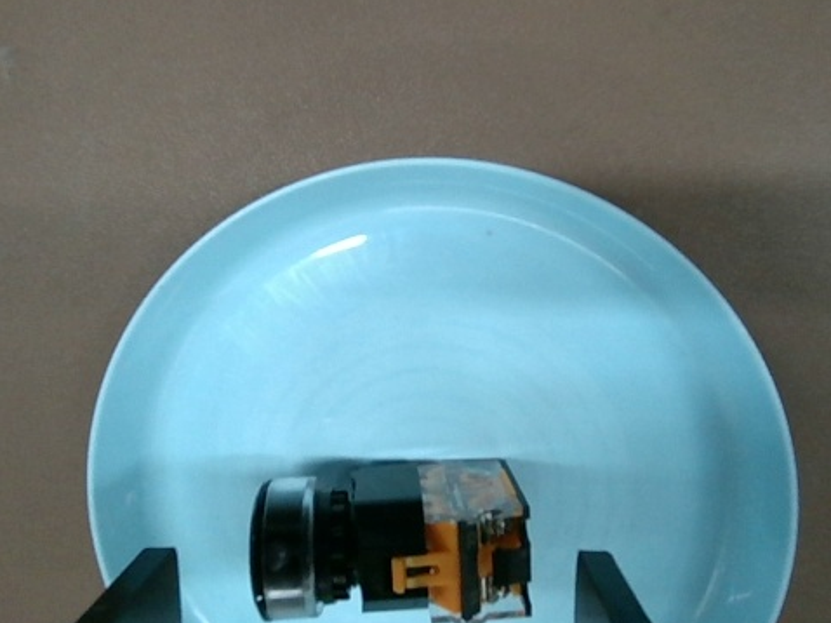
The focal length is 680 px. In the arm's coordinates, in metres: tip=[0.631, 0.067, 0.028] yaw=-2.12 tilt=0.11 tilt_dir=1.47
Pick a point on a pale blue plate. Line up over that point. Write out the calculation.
Pale blue plate: pixel (692, 361)
Going straight down, the gripper lands at: (377, 587)
Gap right in the picture: about 0.079 m
Gap up in the picture: about 0.052 m
Picture right, in the arm's axes = (cos(yaw), sin(yaw)) = (cos(-2.12), sin(-2.12)) = (-0.522, -0.853)
Picture up, in the arm's axes = (-sin(yaw), cos(yaw)) = (0.853, -0.522)
Move = gap right * picture right + gap up * picture up = 0.079 * (-0.522, -0.853) + 0.052 * (0.853, -0.522) = (0.003, -0.095) m
Target = tip + move = (0.631, 0.067) + (0.003, -0.095) = (0.634, -0.028) m
Length of the move = sqrt(0.003^2 + (-0.095)^2) = 0.095 m
Lined up to begin with (within 0.02 m)? 0.095 >= 0.02, so no
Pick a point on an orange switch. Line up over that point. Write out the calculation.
Orange switch: pixel (395, 538)
Going straight down, the gripper lands at: (377, 587)
Gap right in the picture: about 0.006 m
Gap up in the picture: about 0.014 m
Picture right, in the arm's axes = (cos(yaw), sin(yaw)) = (cos(-2.12), sin(-2.12)) = (-0.522, -0.853)
Picture up, in the arm's axes = (-sin(yaw), cos(yaw)) = (0.853, -0.522)
Move = gap right * picture right + gap up * picture up = 0.006 * (-0.522, -0.853) + 0.014 * (0.853, -0.522) = (0.009, -0.012) m
Target = tip + move = (0.631, 0.067) + (0.009, -0.012) = (0.640, 0.055) m
Length of the move = sqrt(0.009^2 + (-0.012)^2) = 0.015 m
Lined up to begin with (within 0.02 m)? 0.015 < 0.02, so yes
